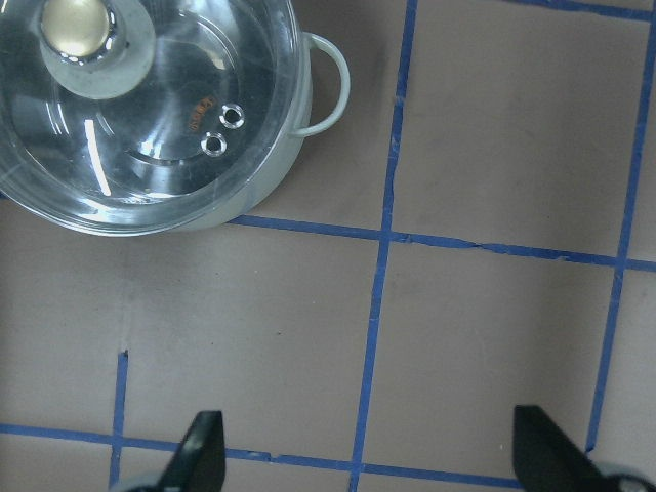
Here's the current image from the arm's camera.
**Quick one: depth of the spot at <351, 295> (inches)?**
18.6

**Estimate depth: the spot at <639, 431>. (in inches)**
19.1

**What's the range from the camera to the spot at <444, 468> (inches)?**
19.2

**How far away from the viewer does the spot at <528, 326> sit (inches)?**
18.8

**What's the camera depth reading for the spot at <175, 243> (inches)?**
18.4

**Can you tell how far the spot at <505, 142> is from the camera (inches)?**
18.2

